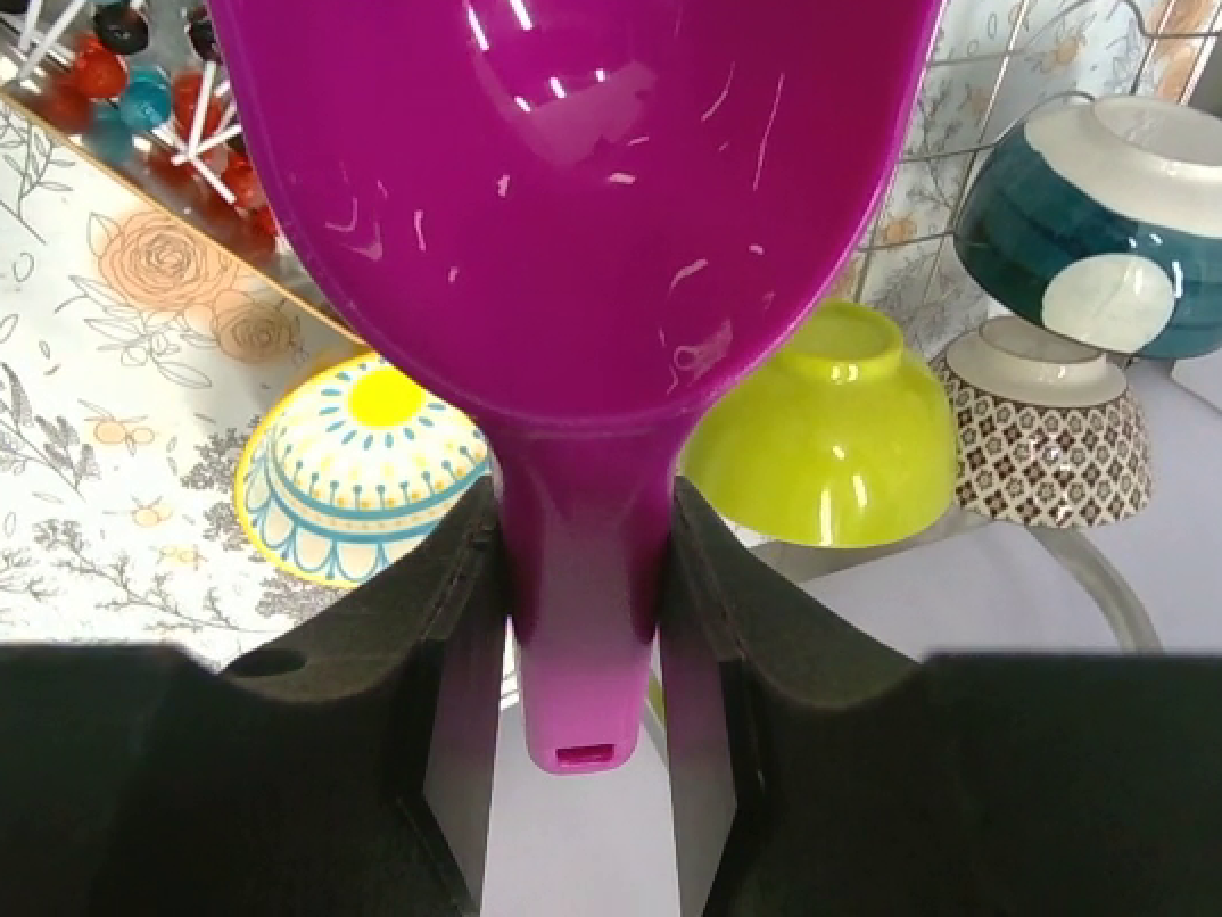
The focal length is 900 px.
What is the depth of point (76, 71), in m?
0.239
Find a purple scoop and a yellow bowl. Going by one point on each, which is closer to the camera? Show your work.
Purple scoop: at (576, 80), depth ~ 8.3 cm
Yellow bowl: at (829, 449), depth ~ 31.2 cm
Compare the depths: 8.3 < 31.2
Closer to the camera: purple scoop
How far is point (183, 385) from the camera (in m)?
0.333
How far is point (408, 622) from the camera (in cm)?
8.6
